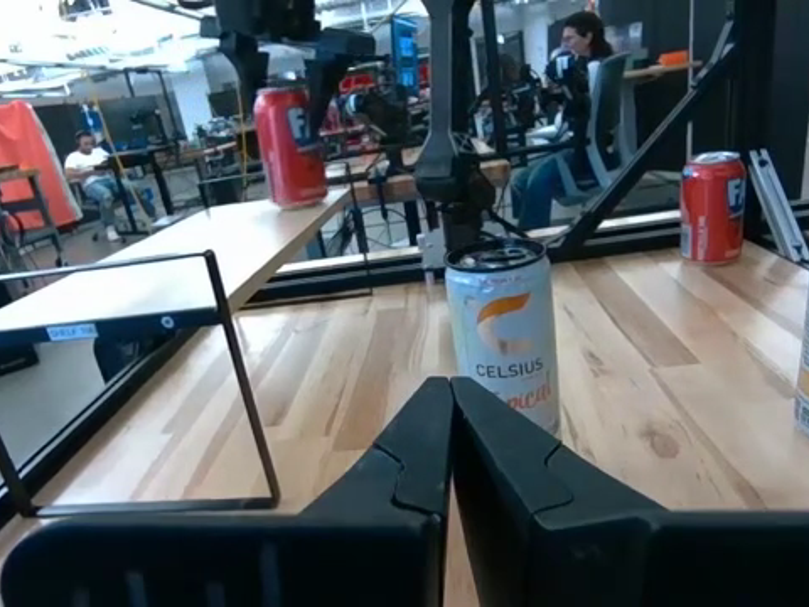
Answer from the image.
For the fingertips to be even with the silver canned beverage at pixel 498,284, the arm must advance 6.8 in.
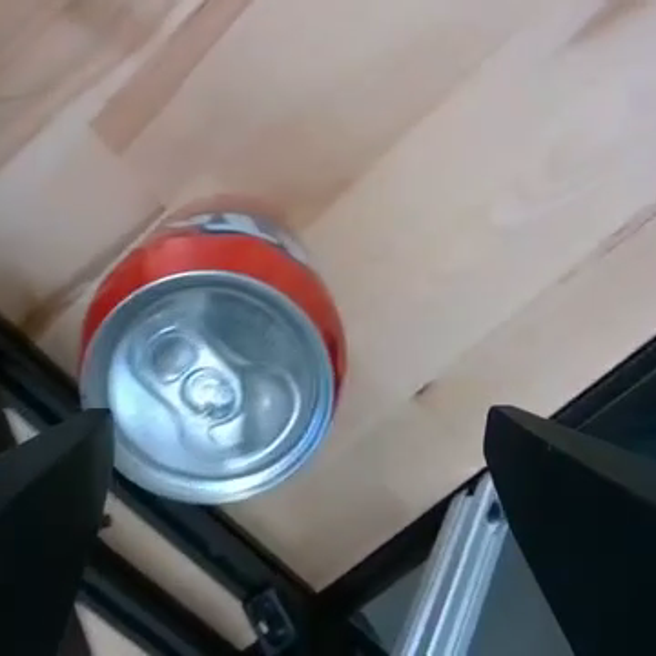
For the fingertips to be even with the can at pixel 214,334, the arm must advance 0.7 in.
